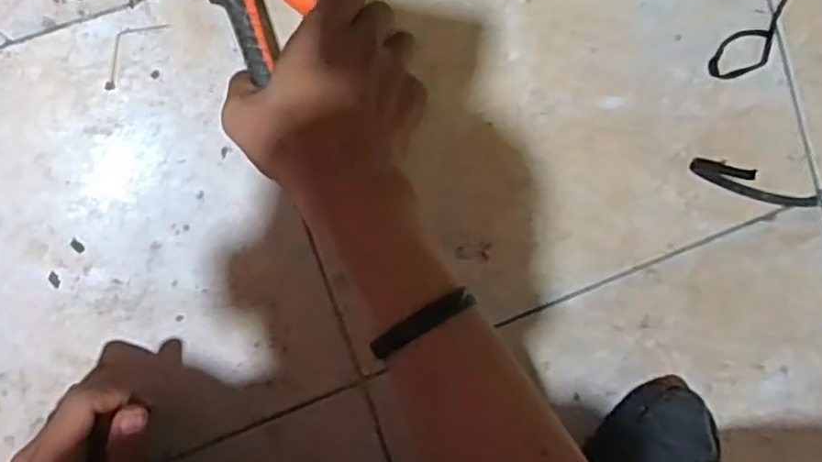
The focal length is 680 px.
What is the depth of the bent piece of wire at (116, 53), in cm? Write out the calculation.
Edges: (165, 24), (107, 90)
Physical size ≈ 6.1 cm
Apparent size = √((165 - 107)² + (90 - 24)²) = 88 px
Depth = focal length · physical size / apparent size = 680 · 6.1 / 88 = 47.1 cm
